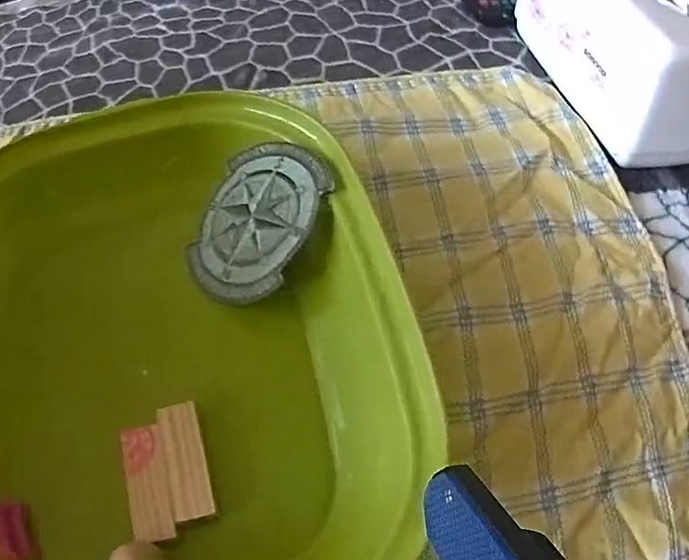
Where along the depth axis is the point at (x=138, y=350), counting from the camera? roughly 26.0cm
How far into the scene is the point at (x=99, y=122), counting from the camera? roughly 29.1cm
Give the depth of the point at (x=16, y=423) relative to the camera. roughly 23.5cm
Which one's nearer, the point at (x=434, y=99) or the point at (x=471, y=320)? the point at (x=471, y=320)
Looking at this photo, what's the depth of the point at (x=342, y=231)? roughly 25.6cm
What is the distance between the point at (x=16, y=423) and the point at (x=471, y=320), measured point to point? roughly 22.1cm
